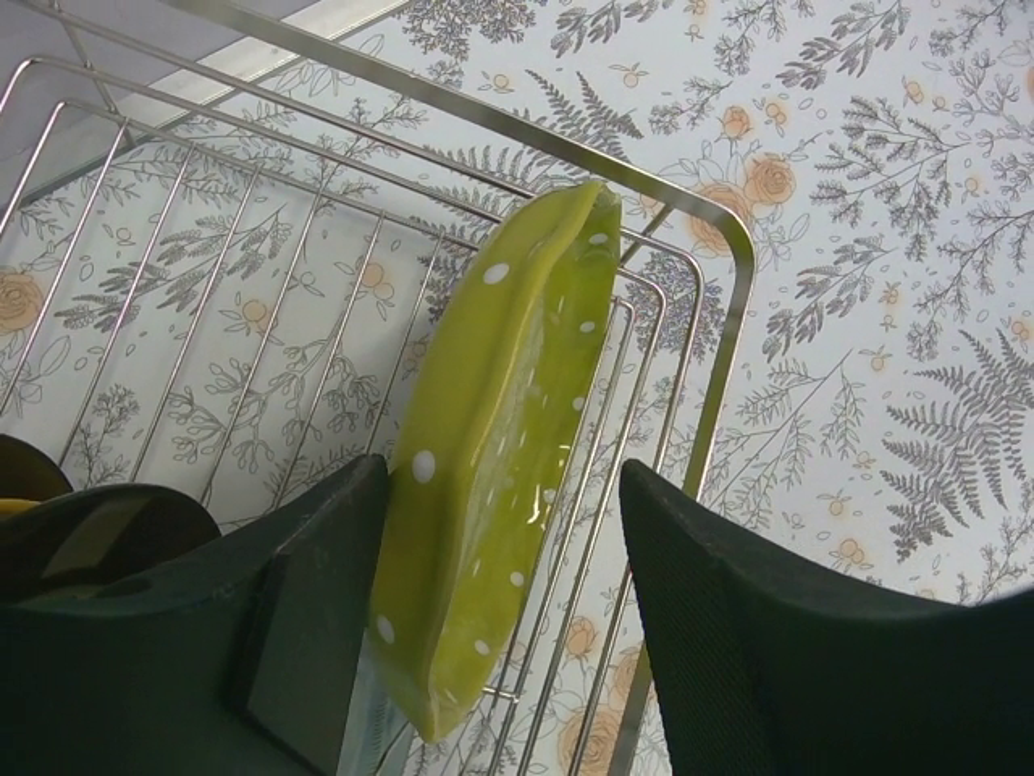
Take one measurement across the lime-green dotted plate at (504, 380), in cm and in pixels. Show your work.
Actual span ~ 15.2 cm
Edges: (402, 709), (564, 189)
Span in the image = sqrt((564 - 402)**2 + (709 - 189)**2) = 545 px
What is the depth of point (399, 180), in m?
0.32
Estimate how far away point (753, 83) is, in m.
0.36
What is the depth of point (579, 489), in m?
0.32
